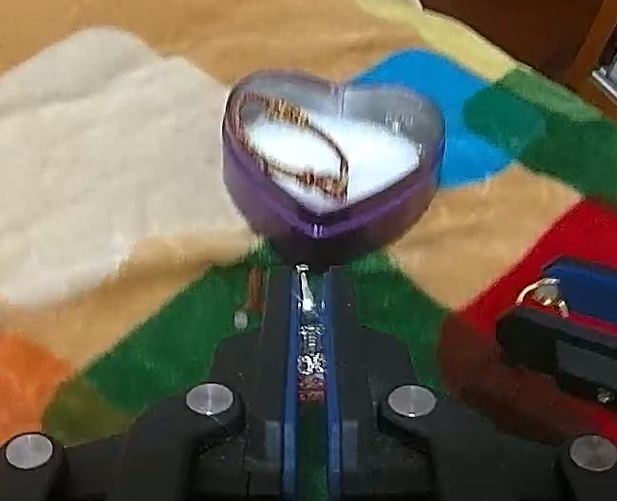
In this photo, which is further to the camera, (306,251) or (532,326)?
(306,251)

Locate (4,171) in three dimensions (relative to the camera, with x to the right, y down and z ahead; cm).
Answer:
(-14.6, -3.3, 25.2)

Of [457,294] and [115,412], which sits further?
[457,294]

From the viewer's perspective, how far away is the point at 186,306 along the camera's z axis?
0.733ft

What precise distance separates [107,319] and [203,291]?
0.04 meters

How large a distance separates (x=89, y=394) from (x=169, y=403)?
12.7cm

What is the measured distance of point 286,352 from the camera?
0.317 ft

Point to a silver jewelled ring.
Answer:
(310, 351)

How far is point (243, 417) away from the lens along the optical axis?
84 millimetres

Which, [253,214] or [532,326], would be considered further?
[253,214]

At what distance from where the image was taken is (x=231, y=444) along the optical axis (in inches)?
3.22

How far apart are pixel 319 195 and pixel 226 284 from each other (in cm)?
5.1

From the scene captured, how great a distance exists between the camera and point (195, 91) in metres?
0.30

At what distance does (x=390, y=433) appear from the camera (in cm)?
8.2

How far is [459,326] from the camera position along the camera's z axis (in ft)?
0.74

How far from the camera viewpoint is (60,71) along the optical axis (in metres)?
0.29

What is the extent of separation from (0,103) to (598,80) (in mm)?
1260

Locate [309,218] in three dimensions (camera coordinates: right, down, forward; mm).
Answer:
(1, -12, 219)
